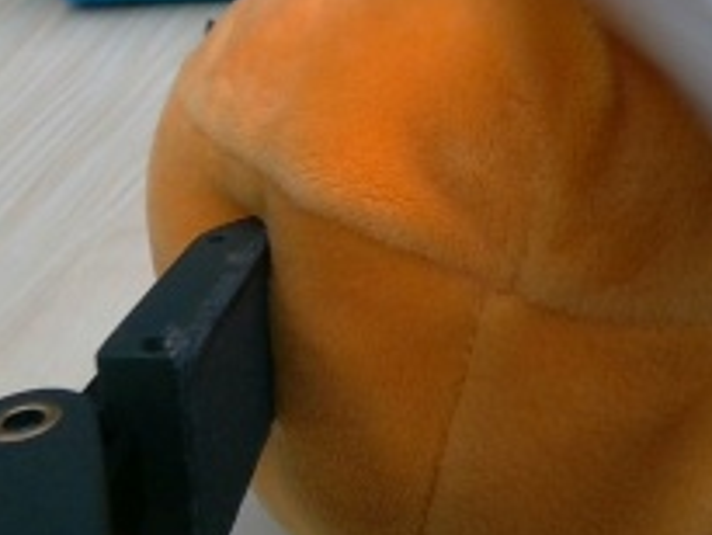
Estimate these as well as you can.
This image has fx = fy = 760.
Is point (633, 244) more than 4.5 cm from where the picture was taken?
yes

In this picture, how far from the camera is the plush at pixel (477, 231) in cm?
approximately 7.7 cm

Between point (192, 359) and point (633, 244), what's the distance in cm?
approximately 4.4 cm

How far away from the viewer does point (651, 220) sit in cm?
approximately 7.5 cm

Farther one, point (164, 165) or point (192, 359)?
point (164, 165)

point (137, 224) further from lens than point (564, 99)
yes

I'd like the distance from the camera to point (168, 314). (Unit: cm)
approximately 7.4 cm

